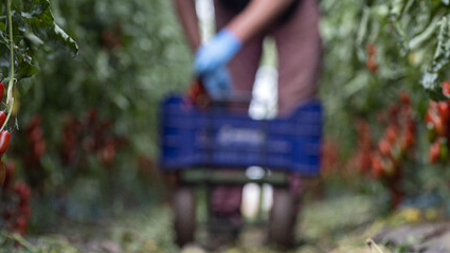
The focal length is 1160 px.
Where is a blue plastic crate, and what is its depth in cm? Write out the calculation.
Location: (238, 138)
Endpoints: (160, 133), (321, 142)
Size in pixels = √((321 - 160)² + (142 - 133)²) = 161 px
Actual size ≈ 47.5 cm
Depth = focal length × actual size / size in pixels = 1160 × 47.5 / 161 = 342.2 cm
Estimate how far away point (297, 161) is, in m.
3.44
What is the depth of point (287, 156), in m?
3.43
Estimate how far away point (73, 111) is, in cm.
356.0
